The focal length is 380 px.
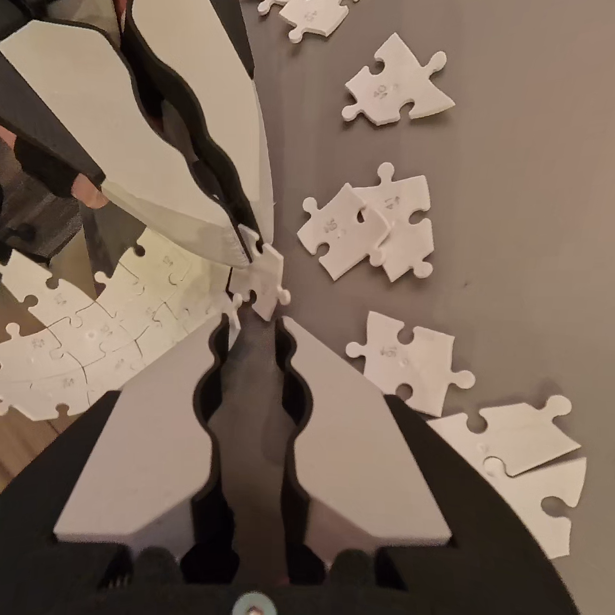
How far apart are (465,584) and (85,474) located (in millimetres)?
67

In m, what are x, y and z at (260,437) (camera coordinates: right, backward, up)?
(-0.021, -0.148, -0.054)

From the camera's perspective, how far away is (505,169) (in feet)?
0.454

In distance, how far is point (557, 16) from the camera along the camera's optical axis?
0.144 metres

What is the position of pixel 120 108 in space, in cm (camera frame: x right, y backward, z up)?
(-5.8, -11.6, 5.9)

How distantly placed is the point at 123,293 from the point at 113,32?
9.3 centimetres

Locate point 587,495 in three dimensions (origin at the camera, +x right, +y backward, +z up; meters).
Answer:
(0.074, -0.109, -0.052)

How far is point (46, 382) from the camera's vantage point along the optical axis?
0.445 feet

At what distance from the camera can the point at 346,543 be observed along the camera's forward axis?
63 millimetres

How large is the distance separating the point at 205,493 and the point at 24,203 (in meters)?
1.937

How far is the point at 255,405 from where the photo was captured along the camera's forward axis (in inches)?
5.98

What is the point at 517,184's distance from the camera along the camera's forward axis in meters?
0.136

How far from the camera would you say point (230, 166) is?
0.136m

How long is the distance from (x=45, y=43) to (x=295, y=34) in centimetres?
10.5

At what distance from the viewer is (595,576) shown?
10.4cm

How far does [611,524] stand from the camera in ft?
0.349
